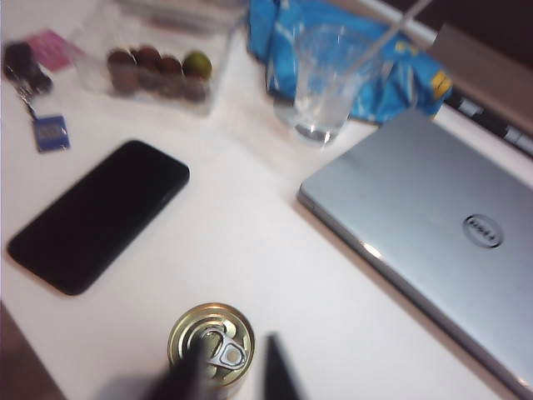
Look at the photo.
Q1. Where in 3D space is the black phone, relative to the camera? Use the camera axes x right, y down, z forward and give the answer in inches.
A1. (-6.8, 1.6, 12.8)

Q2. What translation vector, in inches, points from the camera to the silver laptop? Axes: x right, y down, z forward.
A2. (6.9, 0.9, 15.3)

